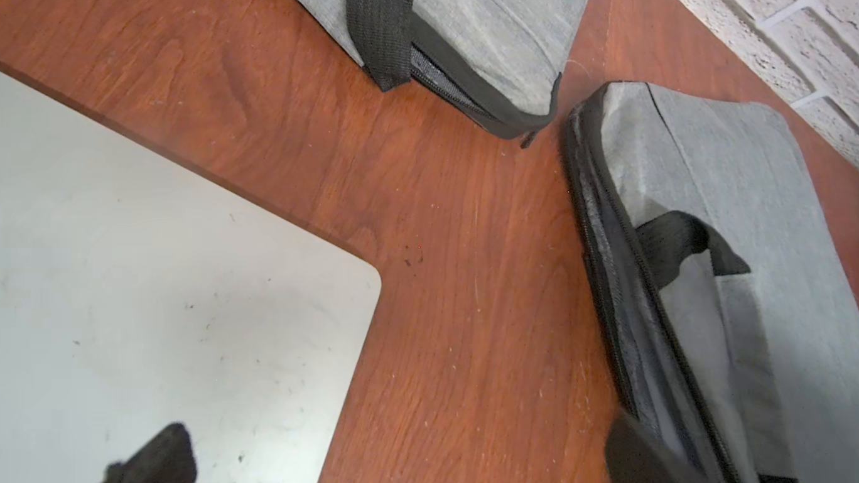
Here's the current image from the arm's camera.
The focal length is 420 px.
If a hand at the photo's centre retreats from the grey zippered laptop bag near (756, 196), does it go right or left? -> Left
If you cut the photo in half but wanted to keep the part of the grey zippered laptop bag near (756, 196), which half would you keep, left or right? -> Right
